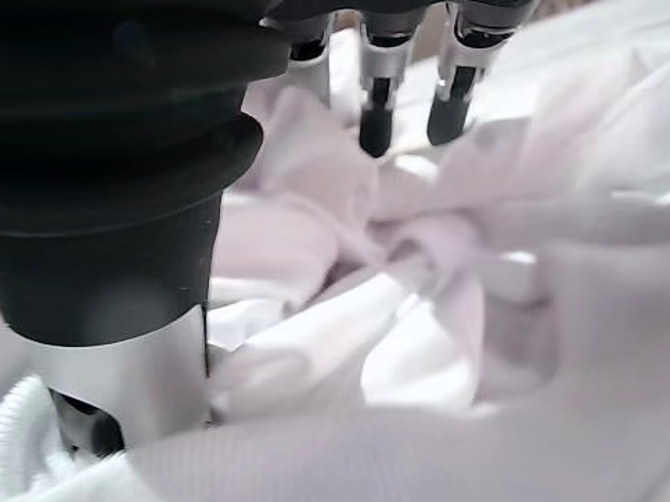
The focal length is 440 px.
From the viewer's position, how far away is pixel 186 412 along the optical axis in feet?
0.255

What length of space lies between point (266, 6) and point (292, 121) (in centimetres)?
8.3

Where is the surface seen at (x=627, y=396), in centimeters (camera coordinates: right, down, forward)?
(7.0, 3.5, 10.8)

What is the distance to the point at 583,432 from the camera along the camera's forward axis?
10.4 centimetres

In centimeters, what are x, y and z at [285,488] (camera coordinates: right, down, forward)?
(-1.0, 4.8, 8.7)

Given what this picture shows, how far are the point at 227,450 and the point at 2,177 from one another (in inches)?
2.49

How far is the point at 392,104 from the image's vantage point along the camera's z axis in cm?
14.4

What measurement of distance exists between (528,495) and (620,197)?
5.09 inches

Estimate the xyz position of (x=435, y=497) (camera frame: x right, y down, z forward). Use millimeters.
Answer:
(21, 52, 93)

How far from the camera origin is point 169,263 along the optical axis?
0.059 meters

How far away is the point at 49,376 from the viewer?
6.3 cm

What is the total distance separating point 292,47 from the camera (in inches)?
5.11

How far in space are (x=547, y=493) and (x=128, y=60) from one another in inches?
4.31

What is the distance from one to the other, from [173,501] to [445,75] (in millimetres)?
137

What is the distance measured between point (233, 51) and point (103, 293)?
35mm

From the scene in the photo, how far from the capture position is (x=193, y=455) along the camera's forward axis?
0.262ft

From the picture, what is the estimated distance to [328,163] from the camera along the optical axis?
0.148 meters

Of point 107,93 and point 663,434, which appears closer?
point 107,93

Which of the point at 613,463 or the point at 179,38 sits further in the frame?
the point at 613,463

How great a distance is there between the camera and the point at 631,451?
9.9 centimetres
